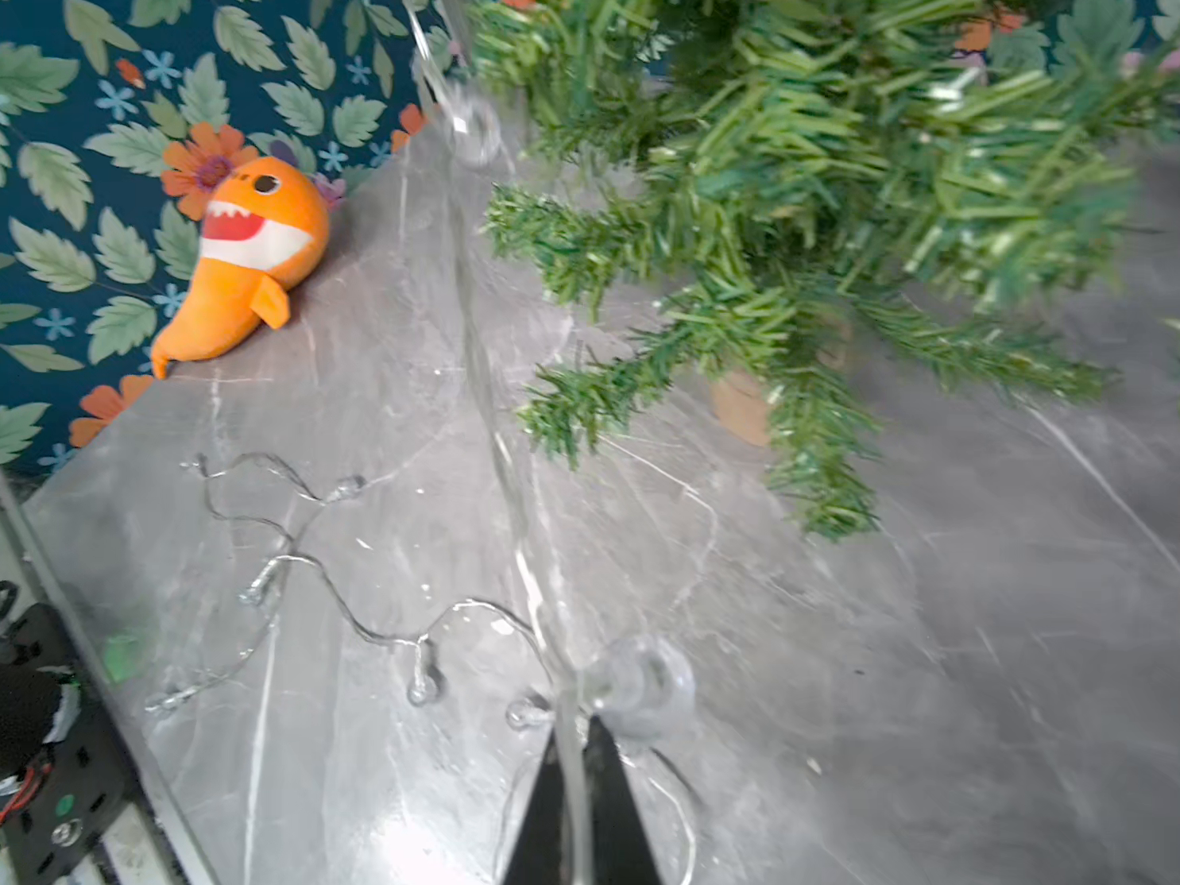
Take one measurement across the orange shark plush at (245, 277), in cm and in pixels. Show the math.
Physical size ≈ 18.8 cm
Edge pixels: (215, 356), (290, 165)
Size in pixels = sqrt((290 - 215)^2 + (356 - 165)^2) = 205 px
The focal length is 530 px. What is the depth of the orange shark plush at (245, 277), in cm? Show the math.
Depth = focal length * physical size / size in pixels = 530 * 18.8 / 205 = 48.6 cm
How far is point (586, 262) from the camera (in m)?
0.209
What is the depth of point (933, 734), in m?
0.249
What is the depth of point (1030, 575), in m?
0.271
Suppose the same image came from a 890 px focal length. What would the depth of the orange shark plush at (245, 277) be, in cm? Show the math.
Depth = focal length * physical size / size in pixels = 890 * 18.8 / 205 = 81.6 cm
